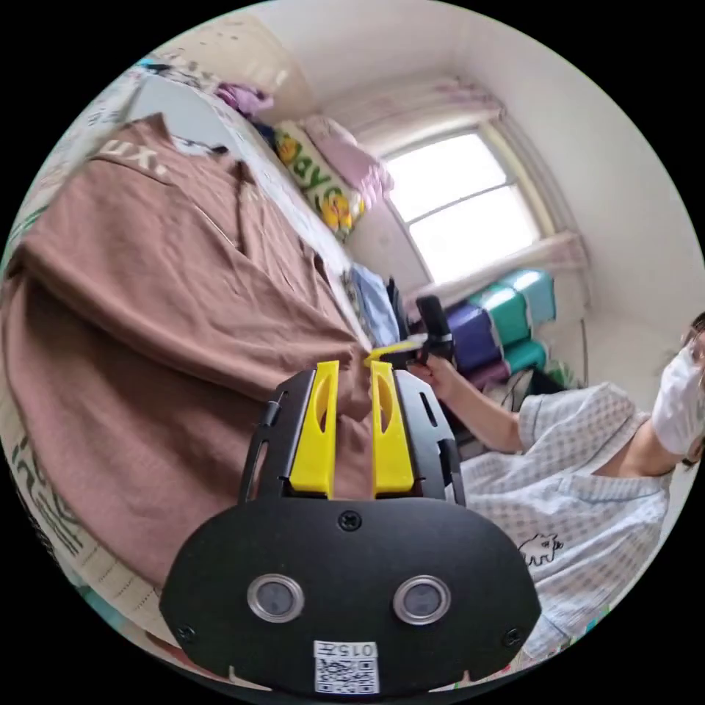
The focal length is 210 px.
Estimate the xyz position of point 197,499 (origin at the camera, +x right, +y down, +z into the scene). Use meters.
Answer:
(-0.101, 0.091, 0.091)

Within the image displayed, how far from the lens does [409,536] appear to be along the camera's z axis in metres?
0.041

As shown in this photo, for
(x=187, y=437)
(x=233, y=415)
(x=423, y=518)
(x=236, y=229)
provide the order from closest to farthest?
1. (x=423, y=518)
2. (x=187, y=437)
3. (x=233, y=415)
4. (x=236, y=229)

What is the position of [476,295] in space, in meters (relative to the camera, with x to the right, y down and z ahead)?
(1.022, -0.535, 1.507)

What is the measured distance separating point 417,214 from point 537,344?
1623 mm

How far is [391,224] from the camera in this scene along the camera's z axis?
1633 millimetres

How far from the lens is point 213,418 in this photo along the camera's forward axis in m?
0.129

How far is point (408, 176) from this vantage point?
157.3cm

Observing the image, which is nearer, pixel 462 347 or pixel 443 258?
pixel 462 347

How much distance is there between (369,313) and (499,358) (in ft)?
3.643

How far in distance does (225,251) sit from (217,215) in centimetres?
9.9

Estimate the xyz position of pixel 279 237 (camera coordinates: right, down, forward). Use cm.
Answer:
(-15.7, -25.6, 37.3)

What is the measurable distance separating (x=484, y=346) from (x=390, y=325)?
0.821 meters

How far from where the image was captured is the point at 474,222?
63.49 inches

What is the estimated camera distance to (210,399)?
0.438 feet

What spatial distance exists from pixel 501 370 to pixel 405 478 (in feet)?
5.234

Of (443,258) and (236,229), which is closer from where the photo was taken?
(236,229)

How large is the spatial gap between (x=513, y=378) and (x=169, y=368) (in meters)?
1.660

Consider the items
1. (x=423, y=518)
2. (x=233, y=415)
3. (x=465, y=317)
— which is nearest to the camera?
(x=423, y=518)

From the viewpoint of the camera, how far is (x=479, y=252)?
1702 mm

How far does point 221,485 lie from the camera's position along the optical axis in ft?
0.358

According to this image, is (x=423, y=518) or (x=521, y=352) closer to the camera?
(x=423, y=518)

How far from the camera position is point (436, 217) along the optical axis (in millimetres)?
1682
